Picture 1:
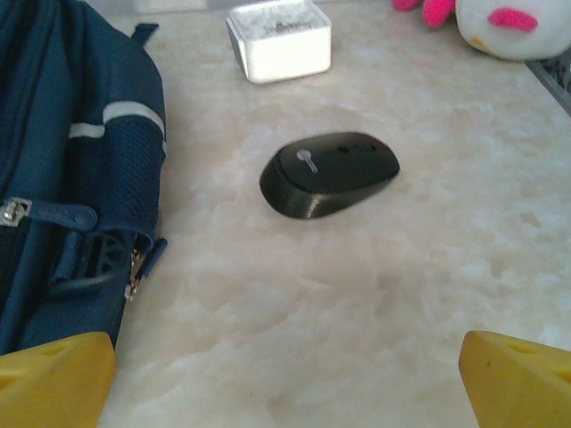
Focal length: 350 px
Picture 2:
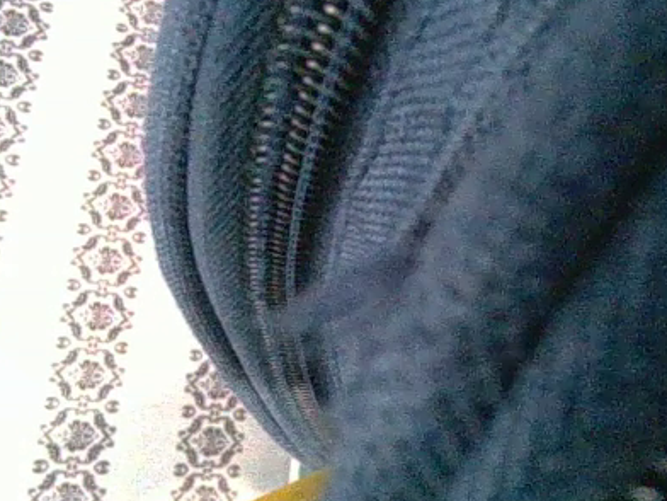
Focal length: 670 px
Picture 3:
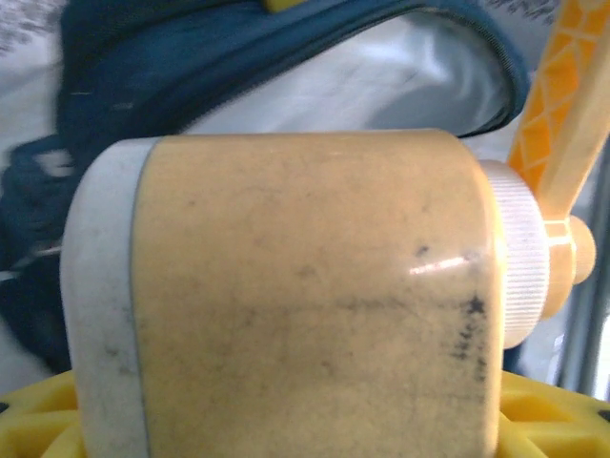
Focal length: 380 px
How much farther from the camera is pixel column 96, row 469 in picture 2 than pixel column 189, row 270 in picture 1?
18.9 inches.
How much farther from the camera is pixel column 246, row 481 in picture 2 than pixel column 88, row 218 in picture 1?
22.1 inches.
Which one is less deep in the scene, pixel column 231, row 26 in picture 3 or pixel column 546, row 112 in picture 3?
Pixel column 546, row 112 in picture 3.
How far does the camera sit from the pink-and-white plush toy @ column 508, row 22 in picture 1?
11.3 inches.
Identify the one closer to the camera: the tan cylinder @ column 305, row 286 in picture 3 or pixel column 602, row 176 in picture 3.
The tan cylinder @ column 305, row 286 in picture 3.
